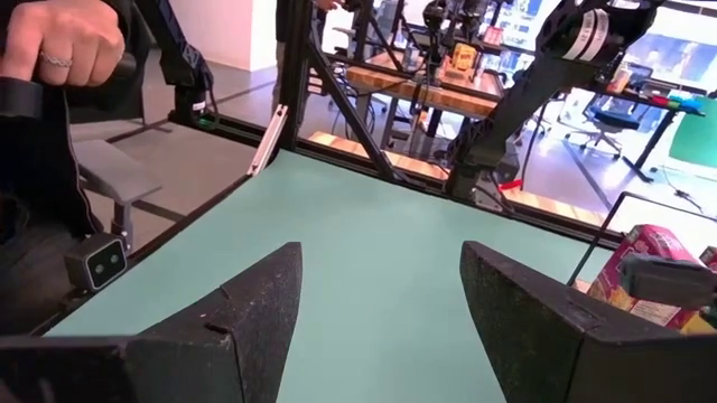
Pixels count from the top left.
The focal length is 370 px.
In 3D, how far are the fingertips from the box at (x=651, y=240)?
38.9cm
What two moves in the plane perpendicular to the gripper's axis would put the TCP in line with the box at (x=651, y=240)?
right: 28.9cm, down: 11.2cm
